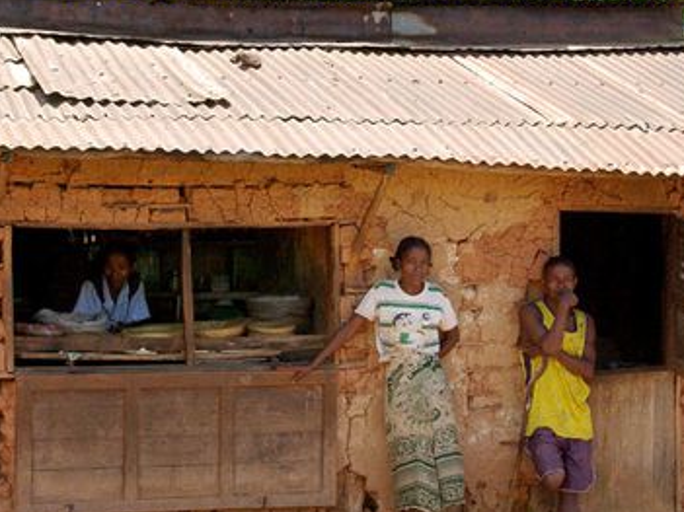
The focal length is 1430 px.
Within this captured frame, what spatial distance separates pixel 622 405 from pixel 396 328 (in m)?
1.59

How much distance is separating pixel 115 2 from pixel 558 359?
11.2 ft

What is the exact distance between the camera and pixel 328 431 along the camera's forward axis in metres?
7.57

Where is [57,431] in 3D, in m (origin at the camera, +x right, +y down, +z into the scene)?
(-1.43, 0.88, 7.21)

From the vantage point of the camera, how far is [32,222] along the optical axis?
7.13m

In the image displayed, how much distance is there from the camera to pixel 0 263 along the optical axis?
7.13 meters

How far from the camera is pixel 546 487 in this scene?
8.06 meters

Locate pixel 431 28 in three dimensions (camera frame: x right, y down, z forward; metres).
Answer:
(0.58, -1.46, 9.26)

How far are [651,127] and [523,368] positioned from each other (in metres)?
1.53

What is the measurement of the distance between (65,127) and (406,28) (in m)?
3.08

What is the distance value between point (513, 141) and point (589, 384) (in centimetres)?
150

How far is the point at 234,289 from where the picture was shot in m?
9.70

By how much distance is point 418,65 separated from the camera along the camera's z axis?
8.80m

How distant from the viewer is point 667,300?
831 centimetres

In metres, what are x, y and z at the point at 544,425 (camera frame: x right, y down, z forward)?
(1.08, 0.91, 7.63)

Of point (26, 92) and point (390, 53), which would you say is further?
point (390, 53)

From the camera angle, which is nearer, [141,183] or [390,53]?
[141,183]

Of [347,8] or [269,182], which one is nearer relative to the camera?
[269,182]

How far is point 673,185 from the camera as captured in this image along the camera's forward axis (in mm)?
8102

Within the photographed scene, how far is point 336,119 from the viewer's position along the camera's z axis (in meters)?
7.42

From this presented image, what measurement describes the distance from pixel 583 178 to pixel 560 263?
61cm
